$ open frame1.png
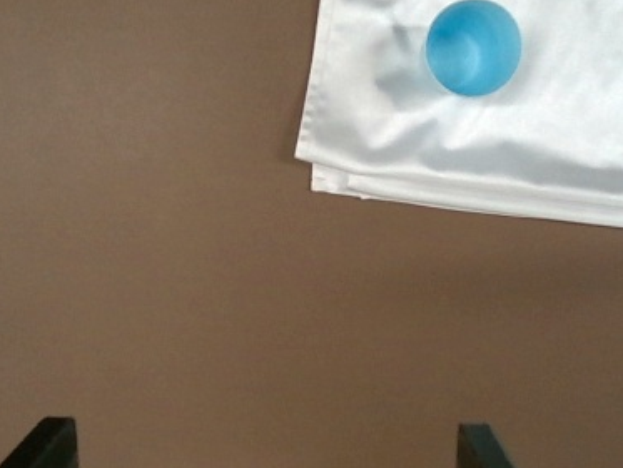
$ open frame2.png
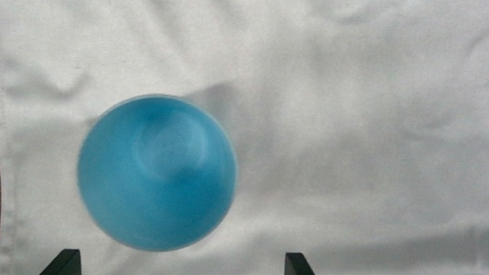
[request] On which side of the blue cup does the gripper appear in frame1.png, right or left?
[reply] left
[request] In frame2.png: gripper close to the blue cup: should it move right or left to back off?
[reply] right
